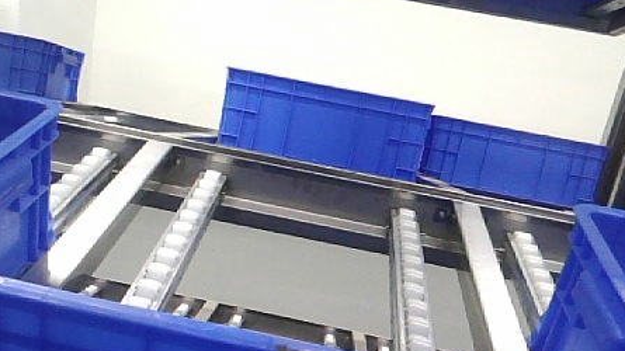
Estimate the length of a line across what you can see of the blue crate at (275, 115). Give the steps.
Actual span ≈ 41.3 cm
Edge pixels: (224, 106), (423, 143)
Span in the image = √((423 - 224)² + (143 - 106)²) = 202 px
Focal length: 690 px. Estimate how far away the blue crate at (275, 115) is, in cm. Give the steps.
Depth = focal length × actual span / span in the image = 690 × 41.3 / 202 = 141.1 cm
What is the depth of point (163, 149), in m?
1.058
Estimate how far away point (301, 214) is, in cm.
108.1
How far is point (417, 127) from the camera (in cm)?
140.3
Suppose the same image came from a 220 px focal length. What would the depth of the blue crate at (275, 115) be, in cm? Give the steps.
Depth = focal length × actual span / span in the image = 220 × 41.3 / 202 = 45.0 cm
